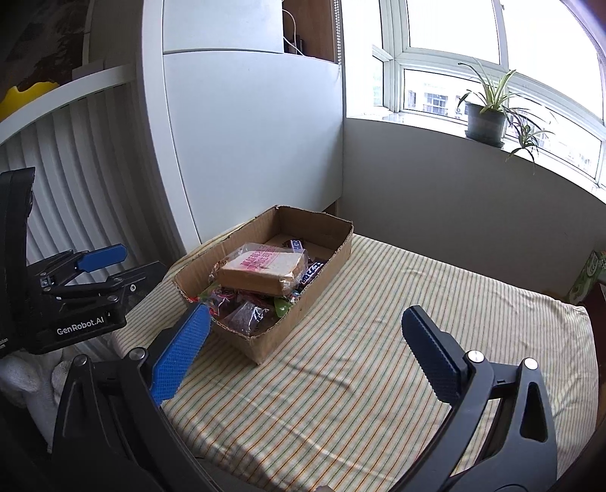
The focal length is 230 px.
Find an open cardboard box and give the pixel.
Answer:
[330, 261]

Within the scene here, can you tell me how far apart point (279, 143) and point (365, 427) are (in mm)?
574

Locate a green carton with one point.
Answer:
(585, 280)

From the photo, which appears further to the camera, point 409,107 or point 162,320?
point 409,107

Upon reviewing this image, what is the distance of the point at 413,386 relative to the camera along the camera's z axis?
0.21 m

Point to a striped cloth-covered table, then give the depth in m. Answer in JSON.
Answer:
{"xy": [379, 360], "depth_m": 0.244}

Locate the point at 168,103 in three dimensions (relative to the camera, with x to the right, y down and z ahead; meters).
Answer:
(-0.217, -0.218, 0.281)

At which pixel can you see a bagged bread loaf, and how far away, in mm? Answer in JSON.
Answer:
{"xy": [261, 269], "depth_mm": 293}

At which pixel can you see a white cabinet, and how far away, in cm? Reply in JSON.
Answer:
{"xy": [246, 133], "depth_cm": 44.5}

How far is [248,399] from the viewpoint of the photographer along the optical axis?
20.7cm

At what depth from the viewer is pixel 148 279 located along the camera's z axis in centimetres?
14.7

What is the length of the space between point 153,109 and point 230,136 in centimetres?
17.3

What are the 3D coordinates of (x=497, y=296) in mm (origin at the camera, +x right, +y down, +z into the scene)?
(334, 99, 291)

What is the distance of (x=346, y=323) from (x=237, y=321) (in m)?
0.14

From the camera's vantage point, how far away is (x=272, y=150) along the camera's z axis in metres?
0.53

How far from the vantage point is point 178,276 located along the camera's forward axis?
0.963 ft

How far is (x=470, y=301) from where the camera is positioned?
29.7 centimetres

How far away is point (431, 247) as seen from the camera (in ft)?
2.58

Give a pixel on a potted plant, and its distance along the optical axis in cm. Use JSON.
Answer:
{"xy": [487, 121], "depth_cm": 47.5}

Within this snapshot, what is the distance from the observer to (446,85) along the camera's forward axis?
990 millimetres

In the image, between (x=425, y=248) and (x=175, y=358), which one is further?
(x=425, y=248)

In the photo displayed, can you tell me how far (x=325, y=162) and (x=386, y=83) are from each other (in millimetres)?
890

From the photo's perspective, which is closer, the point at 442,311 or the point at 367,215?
the point at 442,311
